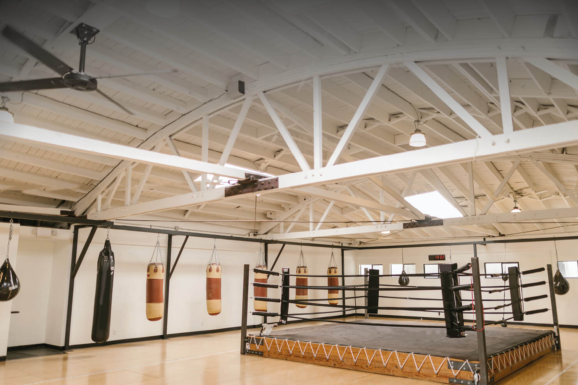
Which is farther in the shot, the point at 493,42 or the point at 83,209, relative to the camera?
the point at 83,209

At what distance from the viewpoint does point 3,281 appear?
6.51 m

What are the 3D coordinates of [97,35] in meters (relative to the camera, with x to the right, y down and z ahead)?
(-1.93, -1.58, 4.20)

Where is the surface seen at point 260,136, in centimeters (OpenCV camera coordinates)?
(-46, -92, 680)

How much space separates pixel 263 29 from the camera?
13.1ft

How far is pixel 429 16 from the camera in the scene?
341 cm

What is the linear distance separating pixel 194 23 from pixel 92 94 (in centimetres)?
185

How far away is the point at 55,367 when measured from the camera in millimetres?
6405

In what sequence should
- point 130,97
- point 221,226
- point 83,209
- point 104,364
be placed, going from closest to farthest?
point 130,97, point 104,364, point 83,209, point 221,226

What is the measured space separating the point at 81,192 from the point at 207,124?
4.17 meters

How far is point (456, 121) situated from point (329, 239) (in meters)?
9.48

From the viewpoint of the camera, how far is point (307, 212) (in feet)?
39.8

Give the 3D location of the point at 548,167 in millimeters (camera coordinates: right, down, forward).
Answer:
(5341, -505, 8464)

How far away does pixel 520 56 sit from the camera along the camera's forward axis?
3.44 metres

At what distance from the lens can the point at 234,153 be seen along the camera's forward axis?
26.6ft

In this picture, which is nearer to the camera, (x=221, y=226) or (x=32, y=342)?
(x=32, y=342)

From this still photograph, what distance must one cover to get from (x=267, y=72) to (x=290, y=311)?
10448mm

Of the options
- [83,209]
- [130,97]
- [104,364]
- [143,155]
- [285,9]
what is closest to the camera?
[285,9]

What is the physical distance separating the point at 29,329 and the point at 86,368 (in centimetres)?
281

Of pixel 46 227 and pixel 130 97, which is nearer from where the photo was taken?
pixel 130 97

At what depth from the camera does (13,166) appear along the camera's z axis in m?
7.12

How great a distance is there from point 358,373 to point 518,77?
427cm

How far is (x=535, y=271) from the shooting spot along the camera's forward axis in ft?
22.8
